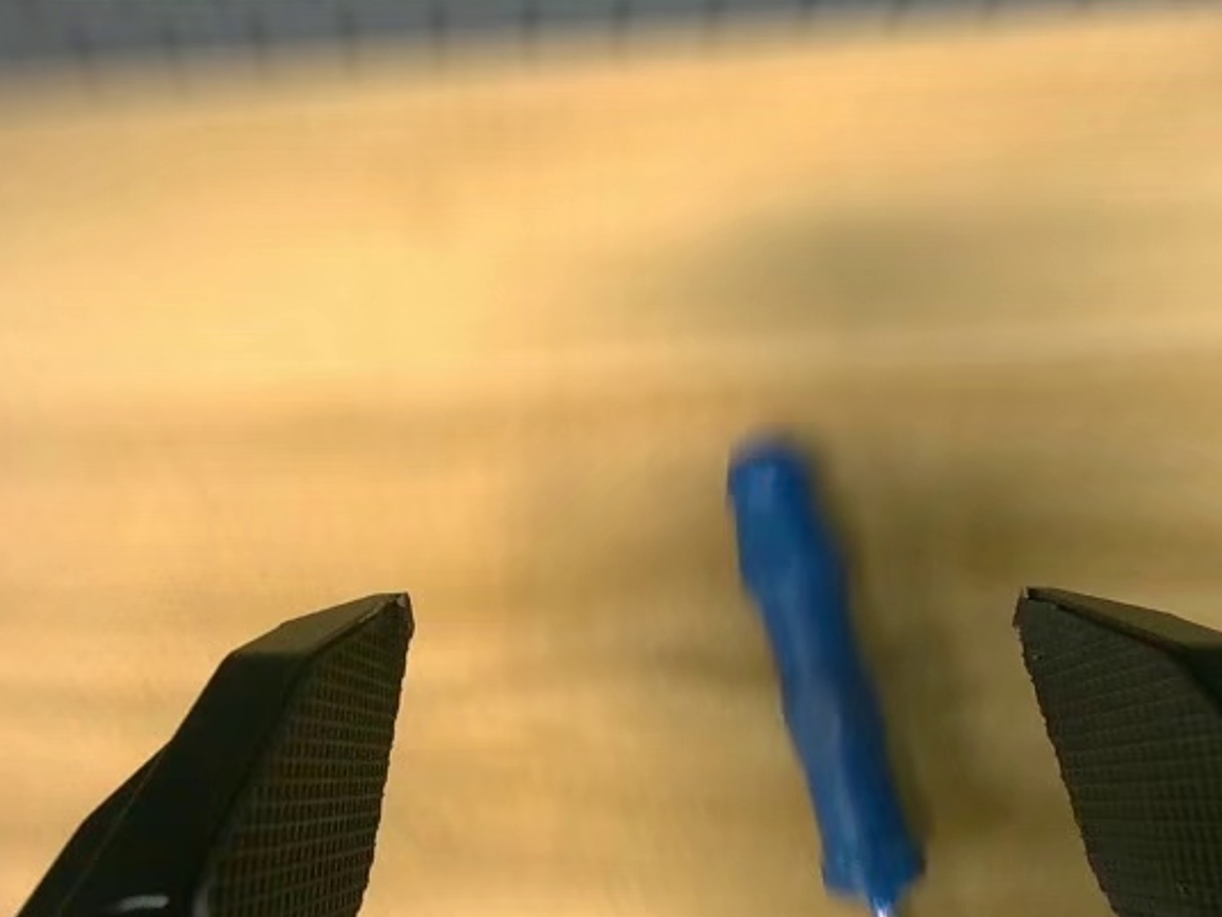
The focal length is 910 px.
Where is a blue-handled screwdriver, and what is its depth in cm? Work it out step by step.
Location: (794, 575)
Opposite edges: (806, 770), (885, 749)
Apparent size = sqrt((885 - 806)^2 + (770 - 749)^2) = 82 px
Actual size: about 1.4 cm
Distance from the camera = focal length * actual size / apparent size = 910 * 1.4 / 82 = 15.5 cm
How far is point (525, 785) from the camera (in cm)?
16.5
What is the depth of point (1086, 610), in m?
0.09
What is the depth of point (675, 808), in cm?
16.3
